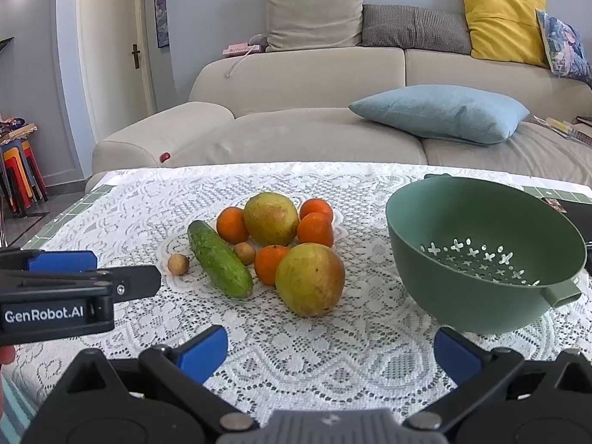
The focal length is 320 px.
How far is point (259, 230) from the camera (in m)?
0.363
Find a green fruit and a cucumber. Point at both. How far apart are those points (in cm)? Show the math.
Green fruit: at (311, 274), depth ≈ 26.5 cm
Cucumber: at (225, 270), depth ≈ 30.2 cm
Gap in the image plane ≈ 8.7 cm
Depth gap = 30.2 - 26.5 = 3.7 cm
Total distance = √(gap in the image plane² + depth gap²) = √(8.7² + 3.7²) = 9.5 cm
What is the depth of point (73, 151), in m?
1.730
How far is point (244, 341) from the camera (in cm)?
26.9
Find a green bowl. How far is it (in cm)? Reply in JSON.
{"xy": [484, 255], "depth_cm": 35.4}
